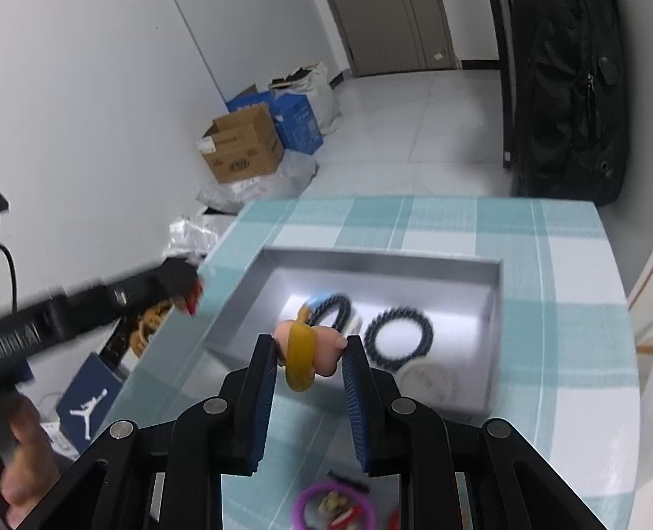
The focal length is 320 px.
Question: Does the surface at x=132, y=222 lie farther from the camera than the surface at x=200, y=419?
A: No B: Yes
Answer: B

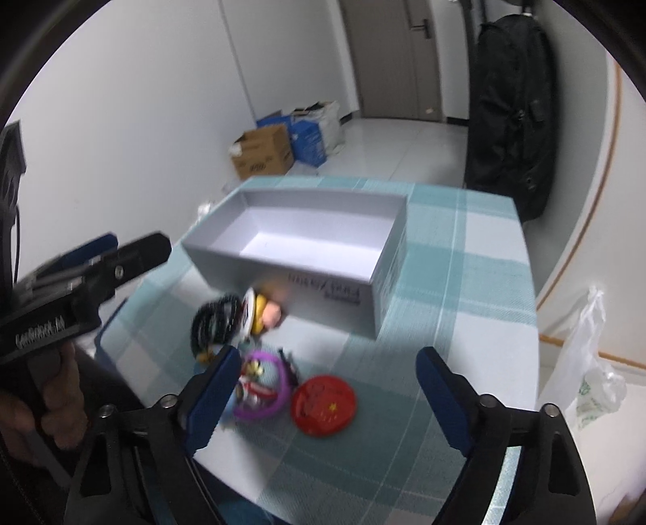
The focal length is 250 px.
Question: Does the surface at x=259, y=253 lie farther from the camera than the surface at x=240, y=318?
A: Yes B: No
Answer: A

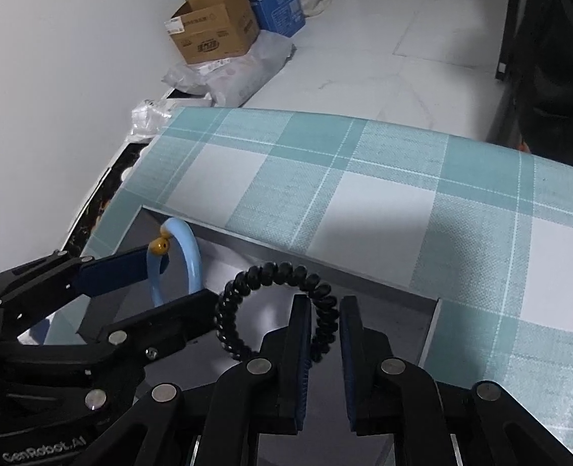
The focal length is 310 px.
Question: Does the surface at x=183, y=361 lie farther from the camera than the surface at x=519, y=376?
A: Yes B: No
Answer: A

